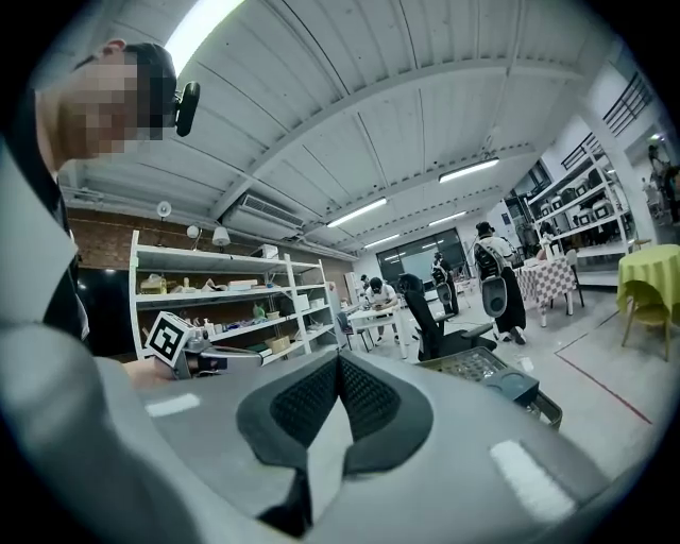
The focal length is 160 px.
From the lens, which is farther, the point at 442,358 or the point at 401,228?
the point at 401,228

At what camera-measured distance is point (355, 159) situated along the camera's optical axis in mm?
2025

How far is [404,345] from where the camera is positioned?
7.047 feet

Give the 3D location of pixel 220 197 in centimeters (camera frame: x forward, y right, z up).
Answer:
(193.6, -174.6, 111.3)

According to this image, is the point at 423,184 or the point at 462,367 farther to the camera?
the point at 423,184

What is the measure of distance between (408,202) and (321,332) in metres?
3.607

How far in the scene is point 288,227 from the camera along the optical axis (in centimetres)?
288.1

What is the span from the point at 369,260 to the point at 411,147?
4.138 metres

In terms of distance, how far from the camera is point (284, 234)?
3077 millimetres

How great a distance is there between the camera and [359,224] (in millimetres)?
4400

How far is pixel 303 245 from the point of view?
3.729m

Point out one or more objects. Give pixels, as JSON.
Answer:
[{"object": "table", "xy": [483, 366]}]

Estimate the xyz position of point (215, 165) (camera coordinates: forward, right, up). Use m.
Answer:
(1.411, -1.459, 1.268)

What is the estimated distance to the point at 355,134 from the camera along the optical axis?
1596 millimetres

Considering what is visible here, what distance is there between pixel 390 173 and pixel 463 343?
2.686 metres

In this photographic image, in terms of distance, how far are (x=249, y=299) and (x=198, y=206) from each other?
1.678m

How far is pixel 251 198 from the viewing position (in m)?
1.919

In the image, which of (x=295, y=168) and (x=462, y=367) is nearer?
(x=462, y=367)
